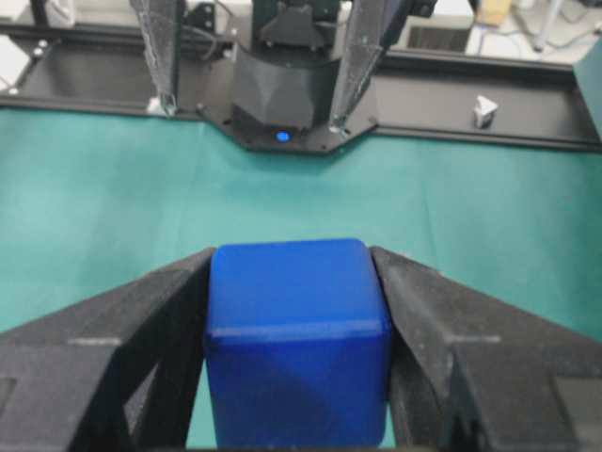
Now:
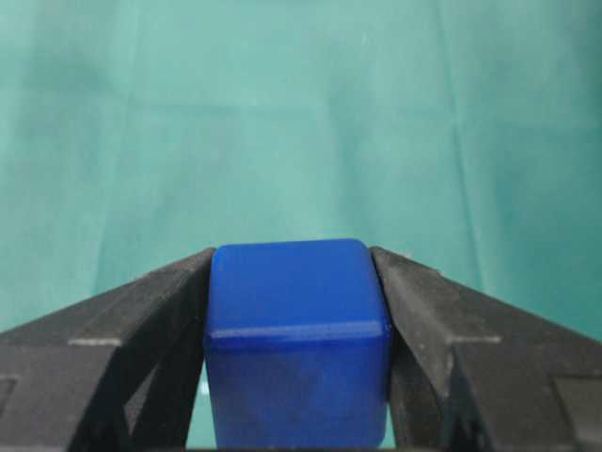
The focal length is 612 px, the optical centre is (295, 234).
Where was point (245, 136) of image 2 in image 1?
hidden
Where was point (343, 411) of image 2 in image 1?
moved
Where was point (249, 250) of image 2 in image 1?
moved
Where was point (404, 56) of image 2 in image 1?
hidden
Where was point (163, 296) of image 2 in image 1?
on the gripper
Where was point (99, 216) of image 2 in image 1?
hidden
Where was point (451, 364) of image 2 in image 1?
on the gripper
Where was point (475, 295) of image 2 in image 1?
on the gripper
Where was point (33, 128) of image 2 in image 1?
hidden
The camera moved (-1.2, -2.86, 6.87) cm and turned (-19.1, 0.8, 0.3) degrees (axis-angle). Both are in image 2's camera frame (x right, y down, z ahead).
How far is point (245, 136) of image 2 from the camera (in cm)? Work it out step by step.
Match in image 1: hidden, so can't triangulate
Estimated depth ≈ 42.9 cm
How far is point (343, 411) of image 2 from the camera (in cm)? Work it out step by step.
Match in image 1: it moved, so can't triangulate
Estimated depth ≈ 12.9 cm
